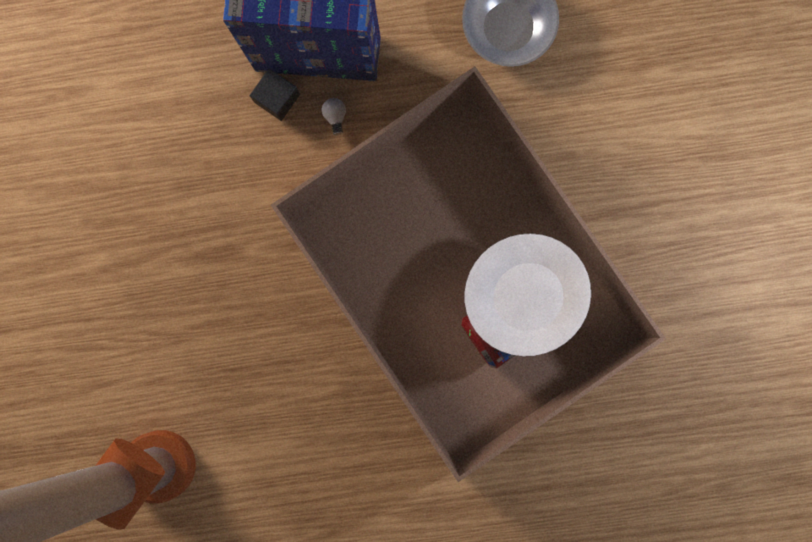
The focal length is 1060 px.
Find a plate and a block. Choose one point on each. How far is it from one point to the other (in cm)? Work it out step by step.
Plate: pixel (527, 295), depth ≈ 129.8 cm
Block: pixel (275, 94), depth ≈ 136.2 cm
Offset across the image ≈ 40.9 cm
Depth offset = 136.2 − 129.8 = 6.4 cm
Straight-line distance = √(offset across the image² + depth offset²) = √(40.9² + 6.4²) = 41.4 cm
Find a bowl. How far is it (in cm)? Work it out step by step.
Position in the image: (510, 29)
Edge pixels: (464, 33), (556, 33)
Span in pixels = 556 − 464 = 92 px
True span ≈ 11.9 cm
Depth = focal length × true span / span in pixels = 1060 × 11.9 / 92 = 137.1 cm
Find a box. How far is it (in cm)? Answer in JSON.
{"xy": [308, 36], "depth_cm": 122.3}
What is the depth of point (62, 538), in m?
1.372
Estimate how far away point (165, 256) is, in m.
1.395
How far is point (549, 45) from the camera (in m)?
1.365
